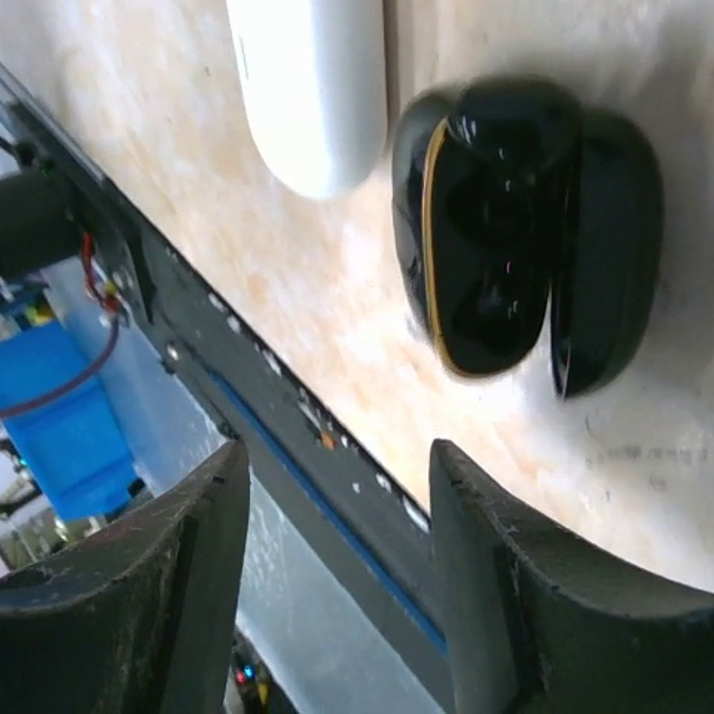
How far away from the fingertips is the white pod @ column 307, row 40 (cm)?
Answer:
Approximately 8.7 cm.
